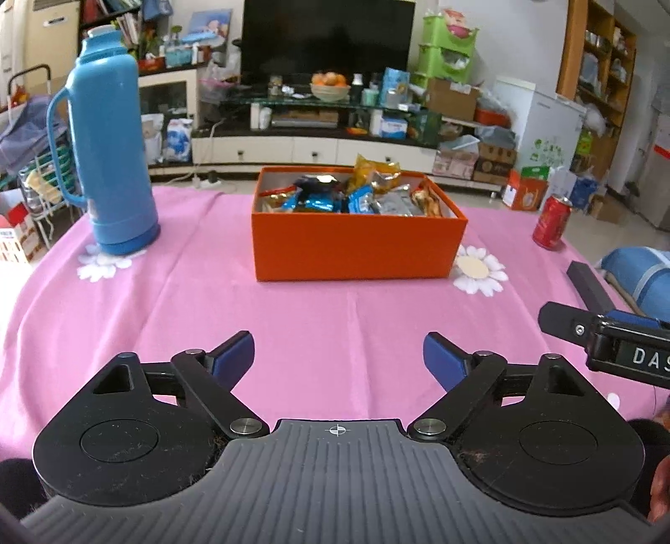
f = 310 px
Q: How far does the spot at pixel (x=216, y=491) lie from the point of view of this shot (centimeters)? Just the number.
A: 4.0
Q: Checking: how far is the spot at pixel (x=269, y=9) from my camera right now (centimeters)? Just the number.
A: 133.8
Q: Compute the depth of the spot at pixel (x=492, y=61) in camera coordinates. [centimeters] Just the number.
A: 179.9
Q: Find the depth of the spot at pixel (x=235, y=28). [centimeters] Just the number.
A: 159.2
